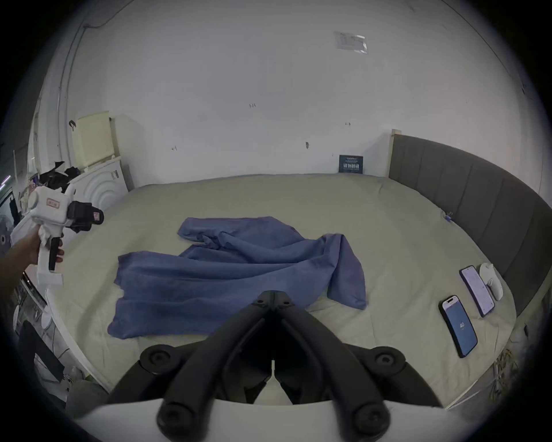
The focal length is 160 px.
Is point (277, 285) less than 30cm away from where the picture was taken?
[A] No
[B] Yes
[B] Yes
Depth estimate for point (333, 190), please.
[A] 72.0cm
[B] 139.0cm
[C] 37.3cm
[A] 72.0cm
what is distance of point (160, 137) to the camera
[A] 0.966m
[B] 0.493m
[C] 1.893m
[A] 0.966m
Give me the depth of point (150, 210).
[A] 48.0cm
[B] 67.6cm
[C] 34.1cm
[B] 67.6cm
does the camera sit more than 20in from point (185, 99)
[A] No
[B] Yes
[B] Yes
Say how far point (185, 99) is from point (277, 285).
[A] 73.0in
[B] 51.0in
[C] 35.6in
[B] 51.0in
